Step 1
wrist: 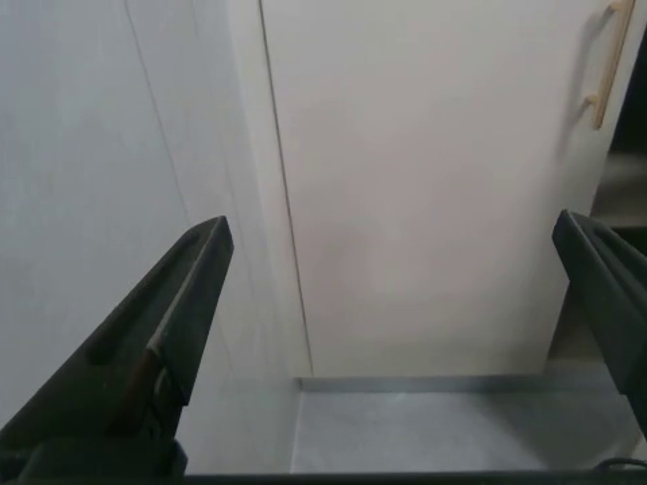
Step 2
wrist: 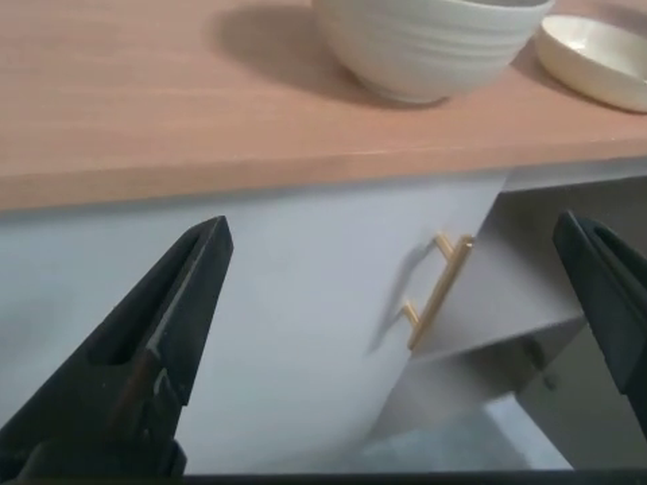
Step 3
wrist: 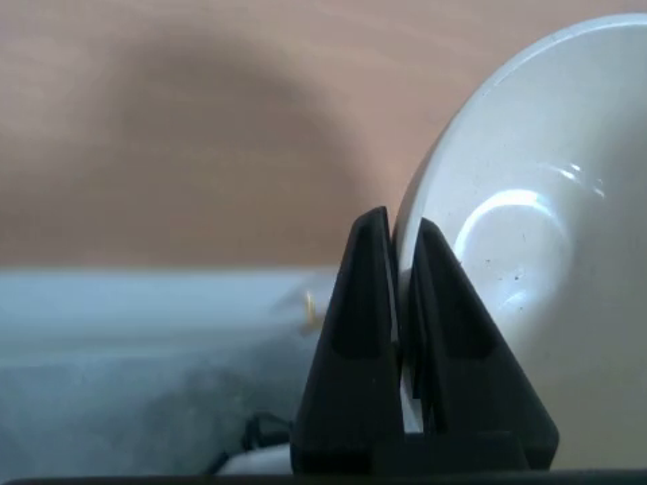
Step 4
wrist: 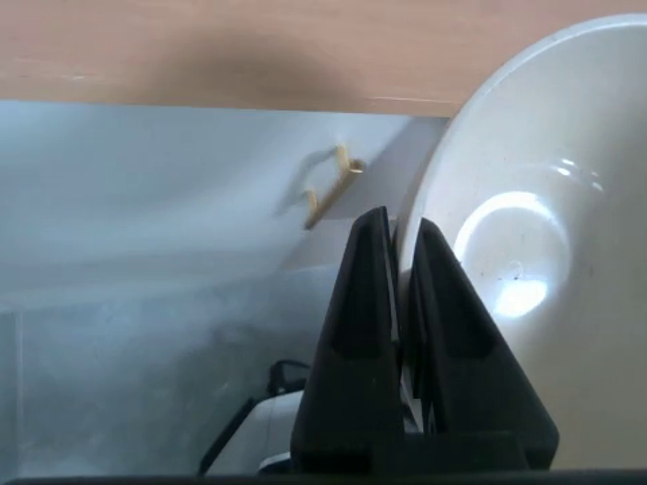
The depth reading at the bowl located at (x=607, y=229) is 15.6 cm.
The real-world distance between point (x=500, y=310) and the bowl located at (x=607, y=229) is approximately 5.1 cm.
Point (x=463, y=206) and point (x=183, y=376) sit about 83.9 cm from each other.
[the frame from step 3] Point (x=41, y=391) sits 80.8 cm from the camera.
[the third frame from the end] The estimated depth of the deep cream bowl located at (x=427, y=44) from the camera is 21.5 cm.
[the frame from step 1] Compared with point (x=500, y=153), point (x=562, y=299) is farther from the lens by 12.0 cm.
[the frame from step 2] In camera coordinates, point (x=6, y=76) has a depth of 20.5 cm.
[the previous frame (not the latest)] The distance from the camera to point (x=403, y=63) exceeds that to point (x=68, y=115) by 9.0 cm.
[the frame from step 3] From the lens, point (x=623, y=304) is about 15.2 cm away.
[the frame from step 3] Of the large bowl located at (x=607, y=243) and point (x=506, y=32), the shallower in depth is the large bowl located at (x=607, y=243).
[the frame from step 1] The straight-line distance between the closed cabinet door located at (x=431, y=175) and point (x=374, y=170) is 7.3 cm.
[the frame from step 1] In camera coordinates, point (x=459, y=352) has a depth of 71.3 cm.
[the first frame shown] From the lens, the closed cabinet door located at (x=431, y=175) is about 53.8 cm away.
